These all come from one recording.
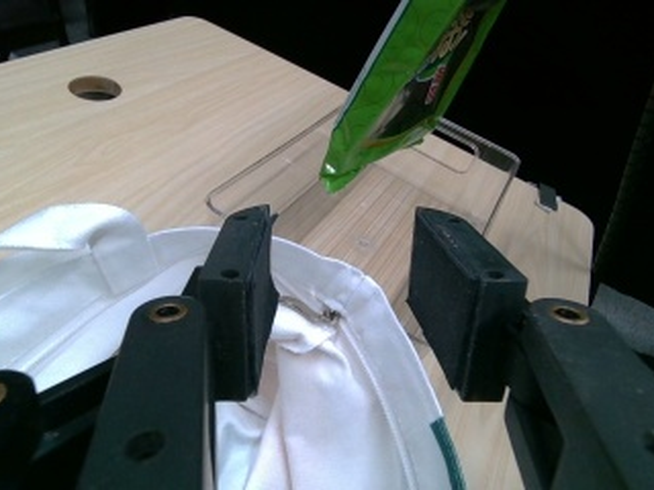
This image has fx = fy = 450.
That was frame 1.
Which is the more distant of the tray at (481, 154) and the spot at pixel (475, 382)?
the tray at (481, 154)
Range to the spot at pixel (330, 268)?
21.5cm
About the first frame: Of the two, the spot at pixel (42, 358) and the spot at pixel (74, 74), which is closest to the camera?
the spot at pixel (42, 358)
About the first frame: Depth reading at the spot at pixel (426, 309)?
10.4cm
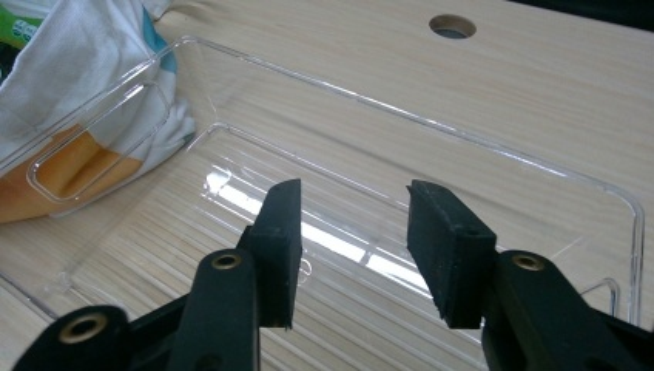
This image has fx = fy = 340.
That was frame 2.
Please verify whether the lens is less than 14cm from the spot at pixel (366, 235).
no
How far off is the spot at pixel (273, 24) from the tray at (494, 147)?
25.8cm
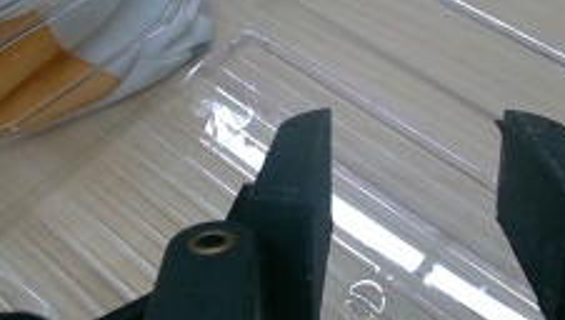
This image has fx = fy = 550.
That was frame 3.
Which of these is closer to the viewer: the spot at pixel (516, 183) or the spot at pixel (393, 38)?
the spot at pixel (516, 183)
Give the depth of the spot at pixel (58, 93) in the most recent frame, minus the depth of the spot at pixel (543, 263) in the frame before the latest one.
16.3cm
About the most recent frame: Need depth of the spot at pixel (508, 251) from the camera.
20.2cm
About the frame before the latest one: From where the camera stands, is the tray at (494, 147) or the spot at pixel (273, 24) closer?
the tray at (494, 147)
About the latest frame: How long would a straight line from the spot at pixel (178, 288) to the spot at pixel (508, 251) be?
17.0cm
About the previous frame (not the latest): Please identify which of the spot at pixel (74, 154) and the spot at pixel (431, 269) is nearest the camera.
the spot at pixel (431, 269)
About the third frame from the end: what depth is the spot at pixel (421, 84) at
21.2cm
